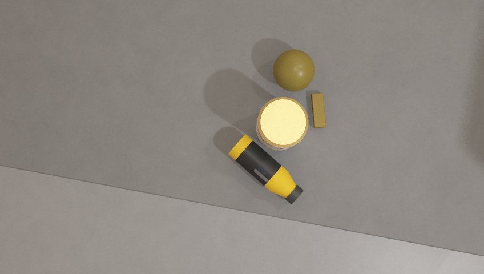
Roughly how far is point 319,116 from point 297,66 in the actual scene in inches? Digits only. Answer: 3.9
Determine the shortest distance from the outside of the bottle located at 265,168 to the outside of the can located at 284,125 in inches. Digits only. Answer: 0.3
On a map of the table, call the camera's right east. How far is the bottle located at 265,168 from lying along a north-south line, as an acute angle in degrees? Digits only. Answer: 49
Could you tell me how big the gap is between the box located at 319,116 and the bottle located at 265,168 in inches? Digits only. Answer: 3.2
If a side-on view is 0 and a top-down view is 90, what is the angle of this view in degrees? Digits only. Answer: 86
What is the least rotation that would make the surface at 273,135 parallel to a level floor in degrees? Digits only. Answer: 0
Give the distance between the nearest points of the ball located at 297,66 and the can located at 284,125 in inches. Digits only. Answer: 0.8
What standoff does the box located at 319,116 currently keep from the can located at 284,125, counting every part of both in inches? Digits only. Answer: 0.8
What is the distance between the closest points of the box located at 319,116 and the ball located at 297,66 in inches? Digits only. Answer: 0.7
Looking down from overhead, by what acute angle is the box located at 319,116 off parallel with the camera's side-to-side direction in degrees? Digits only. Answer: 85
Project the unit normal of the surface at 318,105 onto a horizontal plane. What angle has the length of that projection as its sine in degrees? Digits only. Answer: 0
